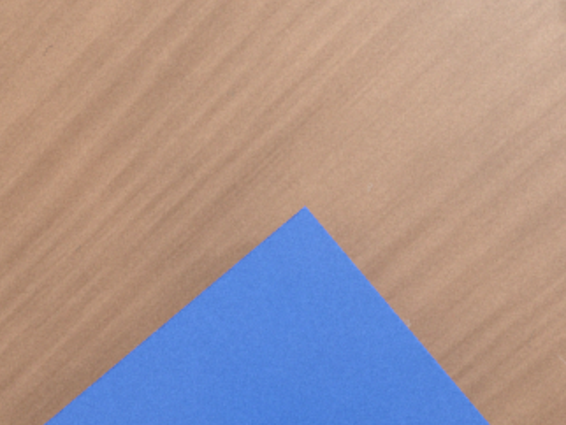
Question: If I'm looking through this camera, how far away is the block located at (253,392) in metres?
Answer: 0.119

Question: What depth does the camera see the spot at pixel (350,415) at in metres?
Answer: 0.117

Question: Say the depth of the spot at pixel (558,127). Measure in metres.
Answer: 0.154

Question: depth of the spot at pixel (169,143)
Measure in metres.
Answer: 0.161

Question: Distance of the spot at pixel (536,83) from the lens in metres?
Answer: 0.155

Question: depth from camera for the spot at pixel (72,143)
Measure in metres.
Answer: 0.163

